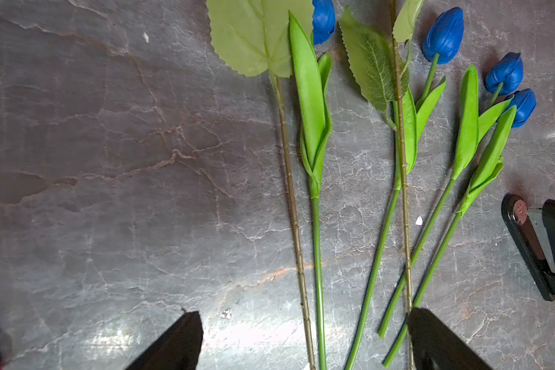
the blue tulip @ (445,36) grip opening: 1.2 in
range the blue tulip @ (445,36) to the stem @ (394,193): 5.7 in
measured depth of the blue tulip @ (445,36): 8.9 in
